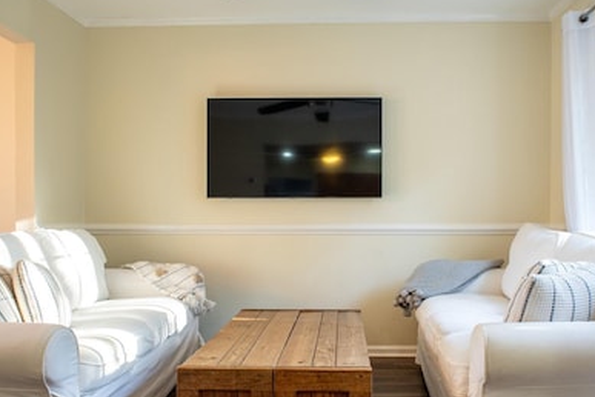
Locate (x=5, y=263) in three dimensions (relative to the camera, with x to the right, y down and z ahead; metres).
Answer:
(-1.39, 0.31, 2.48)

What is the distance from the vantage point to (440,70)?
3.80 m

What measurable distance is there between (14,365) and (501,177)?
322cm

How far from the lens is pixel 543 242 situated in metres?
2.92

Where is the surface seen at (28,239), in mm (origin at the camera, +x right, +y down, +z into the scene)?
(-1440, 221, 2795)

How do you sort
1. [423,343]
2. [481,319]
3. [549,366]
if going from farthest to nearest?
[423,343]
[481,319]
[549,366]

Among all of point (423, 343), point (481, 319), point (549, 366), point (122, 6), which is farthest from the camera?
point (122, 6)

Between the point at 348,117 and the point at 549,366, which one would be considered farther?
the point at 348,117

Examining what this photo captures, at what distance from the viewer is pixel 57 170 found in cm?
351

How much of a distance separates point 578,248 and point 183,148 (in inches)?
104

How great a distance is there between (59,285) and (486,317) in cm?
207

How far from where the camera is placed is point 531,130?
3752mm

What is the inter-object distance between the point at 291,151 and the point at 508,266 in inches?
64.0

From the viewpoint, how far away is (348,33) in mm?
3828

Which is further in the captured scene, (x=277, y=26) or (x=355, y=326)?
(x=277, y=26)

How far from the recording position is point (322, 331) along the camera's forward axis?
261 cm

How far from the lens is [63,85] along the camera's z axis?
11.9 ft

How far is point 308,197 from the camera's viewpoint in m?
3.76

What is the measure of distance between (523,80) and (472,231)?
43.7 inches

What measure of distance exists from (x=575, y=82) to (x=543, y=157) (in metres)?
0.76

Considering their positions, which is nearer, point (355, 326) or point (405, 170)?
point (355, 326)

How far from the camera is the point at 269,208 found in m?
3.81

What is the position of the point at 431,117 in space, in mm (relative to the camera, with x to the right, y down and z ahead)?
(948, -566, 3786)
